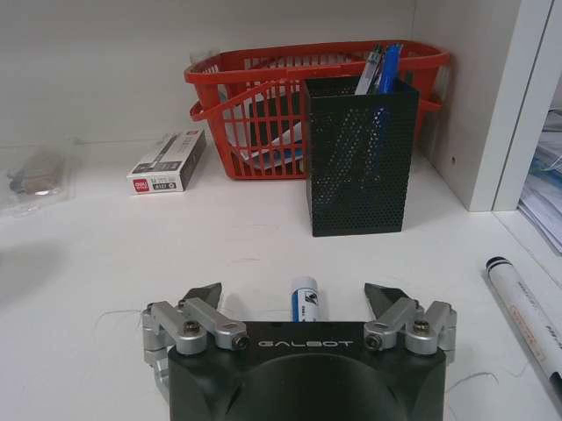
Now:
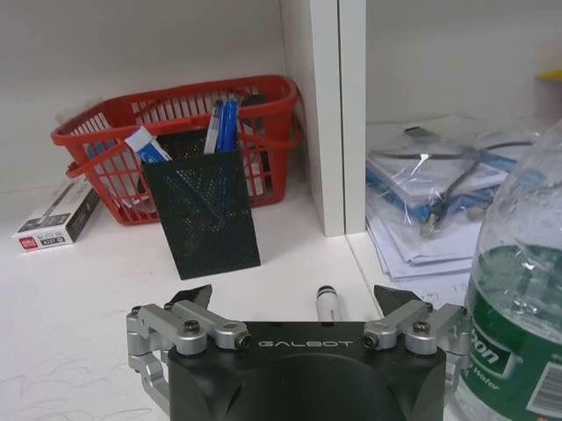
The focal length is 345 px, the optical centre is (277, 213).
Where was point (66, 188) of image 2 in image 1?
[170, 139]
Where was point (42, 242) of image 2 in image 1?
[154, 186]
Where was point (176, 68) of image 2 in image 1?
[296, 26]
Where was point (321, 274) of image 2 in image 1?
[480, 247]
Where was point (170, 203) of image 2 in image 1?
[327, 147]
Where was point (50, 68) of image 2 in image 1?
[169, 17]
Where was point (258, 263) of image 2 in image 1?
[399, 228]
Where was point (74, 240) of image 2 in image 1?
[184, 188]
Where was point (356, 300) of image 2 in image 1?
[531, 278]
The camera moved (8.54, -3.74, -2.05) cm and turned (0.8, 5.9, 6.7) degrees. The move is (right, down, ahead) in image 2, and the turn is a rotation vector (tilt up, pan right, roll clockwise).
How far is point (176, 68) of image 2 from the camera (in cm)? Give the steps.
Same point in image 1: (296, 26)
Lens distortion: small
Without the rotation = (296, 26) rotated by (-0.8, -5.9, -6.7) degrees = (239, 33)
Parallax in x = 239 - 176 = 63 px
Pixels from centre = 239 - 277 = -38 px
Depth = (focal length * move right - pixels from centre * move ahead) / parallax = (345 * 8.54 - (-38) * (-2.05)) / 63 = (2946.3 - 77.9) / 63 = 2868.4 / 63 = 45.5 cm
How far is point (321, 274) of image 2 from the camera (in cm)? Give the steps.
Same point in image 1: (480, 247)
Lens distortion: small
Without the rotation = (480, 247) rotated by (-0.8, -5.9, -6.7) degrees = (438, 229)
Parallax in x = 438 - 321 = 117 px
Pixels from centre = 438 - 277 = 161 px
Depth = (focal length * move right - pixels from centre * move ahead) / parallax = (345 * 8.54 - 161 * (-2.05)) / 117 = (2946.3 - (-330.05)) / 117 = 3276.35 / 117 = 28.0 cm
